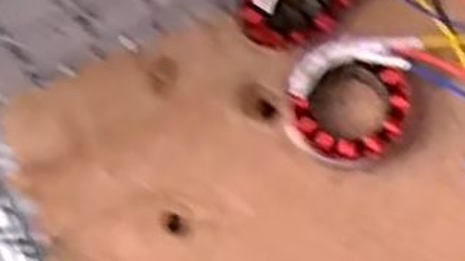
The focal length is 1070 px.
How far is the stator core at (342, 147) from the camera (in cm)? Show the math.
Endpoints: (286, 102), (413, 103)
Physical span ≈ 9.0 cm
Span in pixels = √((413 - 286)² + (103 - 102)²) = 127 px
Distance = focal length × physical span / span in pixels = 1070 × 9.0 / 127 = 75.8 cm
